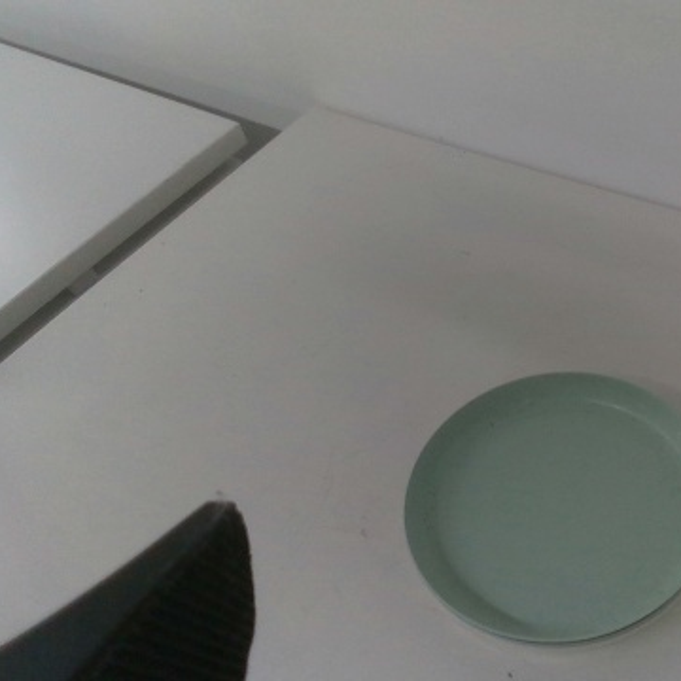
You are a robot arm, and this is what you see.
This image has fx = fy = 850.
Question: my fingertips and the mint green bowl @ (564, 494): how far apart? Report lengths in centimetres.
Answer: 41

